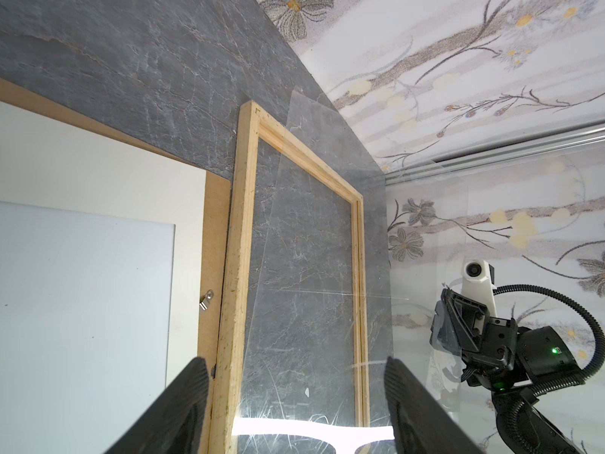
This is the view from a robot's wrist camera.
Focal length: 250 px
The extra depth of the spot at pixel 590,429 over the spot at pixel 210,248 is 30.0 cm.
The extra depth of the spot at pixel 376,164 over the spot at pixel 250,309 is 46.0 cm.
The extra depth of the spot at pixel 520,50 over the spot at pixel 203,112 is 20.8 cm.
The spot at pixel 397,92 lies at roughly 54.4 cm from the camera.
